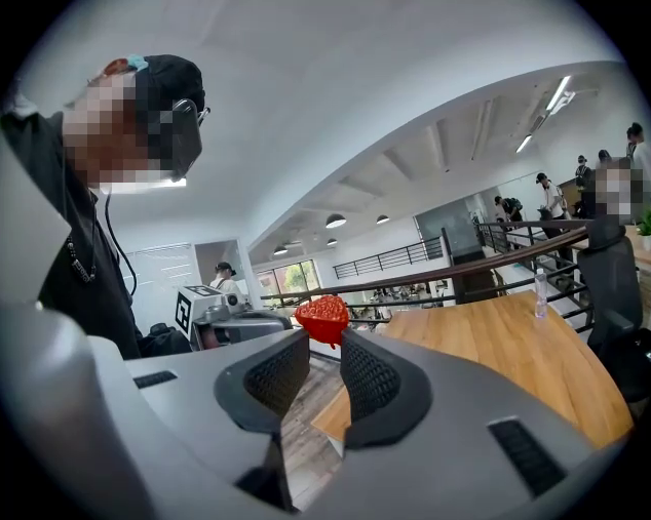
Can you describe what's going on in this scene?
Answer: A gripper with two dark textured pads is at a bright red object in a white-walled indoor space with a curved railing. A person in dark clothing and a black cap, wearing a headset, stands at the left, and a wooden table is on the right. Several other people are in the background.
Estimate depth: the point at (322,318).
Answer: Roughly 10.7 cm
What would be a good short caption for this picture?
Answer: A gripper's-eye view of a red object in a busy, bright workspace.
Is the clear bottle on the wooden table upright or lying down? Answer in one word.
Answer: Upright
